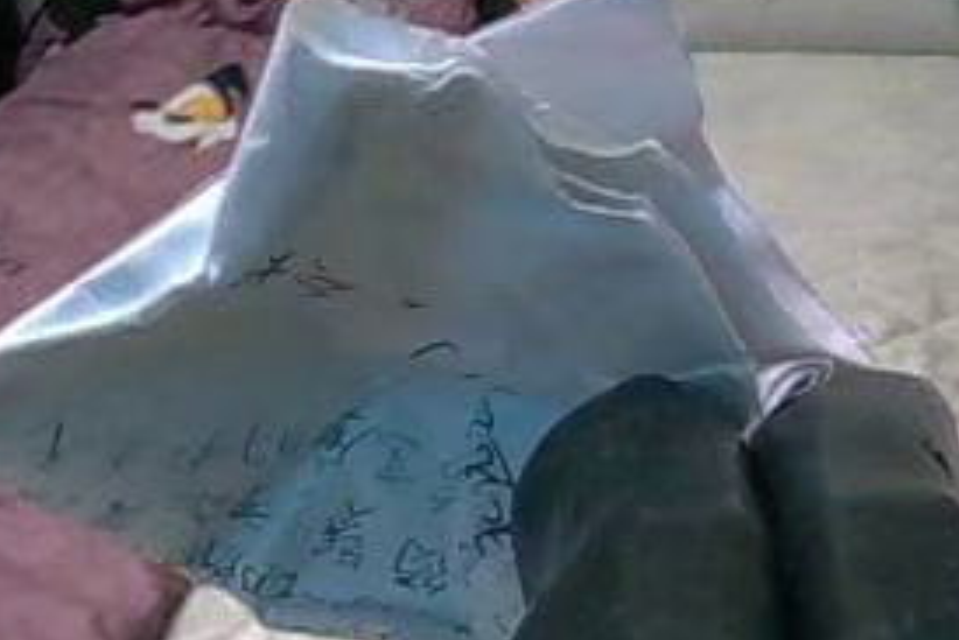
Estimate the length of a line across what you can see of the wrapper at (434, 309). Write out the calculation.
Physical size ~ 5.5 cm
Opposite edges: (167, 558), (692, 69)
Size in the image = sqrt((692 - 167)**2 + (558 - 69)**2) = 717 px
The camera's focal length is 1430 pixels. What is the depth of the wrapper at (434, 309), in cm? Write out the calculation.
Depth = focal length * physical size / size in the image = 1430 * 5.5 / 717 = 11.0 cm
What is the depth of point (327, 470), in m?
0.110
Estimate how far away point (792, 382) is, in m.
0.104
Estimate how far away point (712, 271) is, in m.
0.107
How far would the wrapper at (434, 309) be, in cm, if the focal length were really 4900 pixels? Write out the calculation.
Depth = focal length * physical size / size in the image = 4900 * 5.5 / 717 = 37.6 cm
